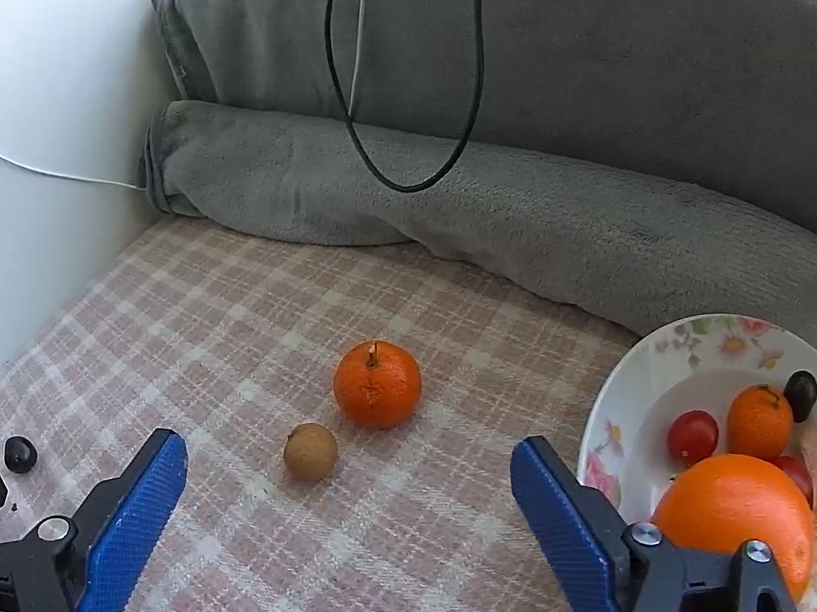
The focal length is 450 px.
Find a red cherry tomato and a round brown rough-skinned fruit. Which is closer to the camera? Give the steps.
Red cherry tomato: pixel (692, 436), depth ~ 14.4 cm
Round brown rough-skinned fruit: pixel (310, 449), depth ~ 19.0 cm
Depths: 14.4 < 19.0
Closer: red cherry tomato
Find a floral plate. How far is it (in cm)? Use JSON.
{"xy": [692, 364], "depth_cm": 16.7}
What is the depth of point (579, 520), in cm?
7.0
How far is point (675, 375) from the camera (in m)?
0.17
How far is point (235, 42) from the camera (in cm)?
30.4
